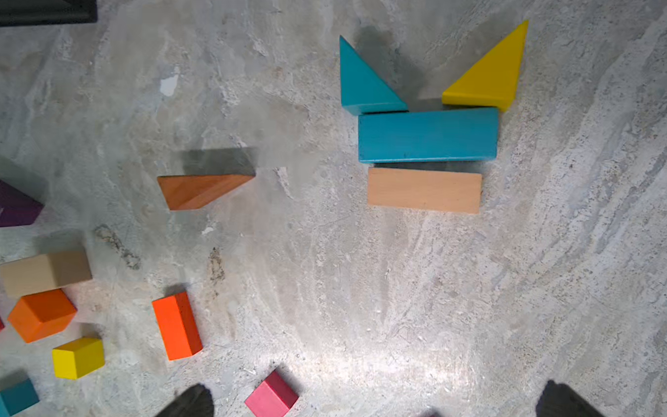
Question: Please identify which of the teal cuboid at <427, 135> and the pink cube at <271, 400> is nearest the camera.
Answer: teal cuboid

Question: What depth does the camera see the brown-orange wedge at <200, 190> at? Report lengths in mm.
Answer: 255

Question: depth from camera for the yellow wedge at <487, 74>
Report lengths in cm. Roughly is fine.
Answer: 20

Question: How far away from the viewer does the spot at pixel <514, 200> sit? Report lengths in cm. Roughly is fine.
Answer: 21

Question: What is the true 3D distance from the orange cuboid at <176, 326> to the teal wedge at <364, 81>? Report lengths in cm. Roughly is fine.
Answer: 23

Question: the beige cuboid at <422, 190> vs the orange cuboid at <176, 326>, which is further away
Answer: orange cuboid

